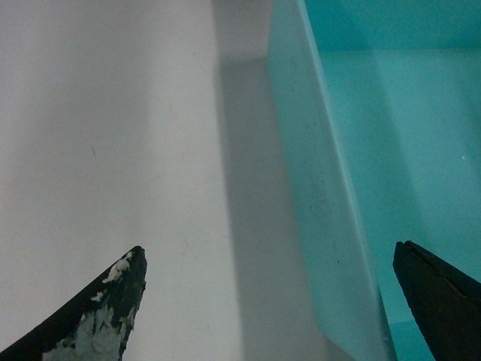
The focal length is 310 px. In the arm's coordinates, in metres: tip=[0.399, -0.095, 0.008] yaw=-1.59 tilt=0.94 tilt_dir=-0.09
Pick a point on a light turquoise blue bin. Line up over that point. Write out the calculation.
Light turquoise blue bin: at (376, 78)
Spot straight below the gripper: (247, 284)
Error right in the picture ≈ 0.118 m
Error up in the picture ≈ 0.170 m
Picture right, in the arm's axes = (cos(yaw), sin(yaw)) = (cos(-1.59), sin(-1.59)) = (-0.019, -1.000)
Picture up, in the arm's axes = (-sin(yaw), cos(yaw)) = (1.000, -0.019)
Move = error right × picture right + error up × picture up = 0.118 × (-0.019, -1.000) + 0.170 × (1.000, -0.019) = (0.168, -0.121) m
Target = tip + move = (0.399, -0.095) + (0.168, -0.121) = (0.567, -0.216) m
Length of the move = √(0.168² + (-0.121)²) = 0.207 m
Lined up already (within 0.02 m)? 0.207 ≥ 0.02, so no
